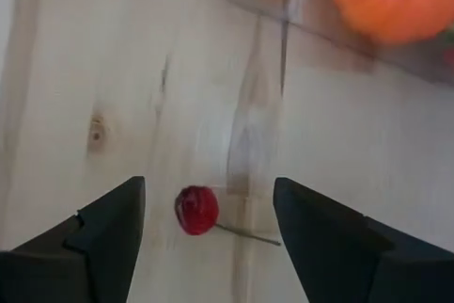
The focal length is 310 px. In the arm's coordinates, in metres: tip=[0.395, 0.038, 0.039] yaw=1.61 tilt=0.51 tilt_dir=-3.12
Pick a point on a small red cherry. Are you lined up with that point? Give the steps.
Small red cherry: pixel (198, 210)
Where the gripper would land: (207, 189)
Gap right in the picture ≈ -0.004 m
Gap up in the picture ≈ -0.008 m
Picture right, in the arm's axes = (cos(yaw), sin(yaw)) = (cos(1.61), sin(1.61)) = (-0.039, 0.999)
Picture up, in the arm's axes = (-sin(yaw), cos(yaw)) = (-0.999, -0.039)
Move = gap right * picture right + gap up * picture up = -0.004 * (-0.039, 0.999) + (-0.008) * (-0.999, -0.039) = (0.008, -0.004) m
Target = tip + move = (0.395, 0.038) + (0.008, -0.004) = (0.403, 0.034) m
Length of the move = sqrt(0.008^2 + (-0.004)^2) = 0.009 m
Lined up (within 0.02 m)? 0.009 < 0.02, so yes
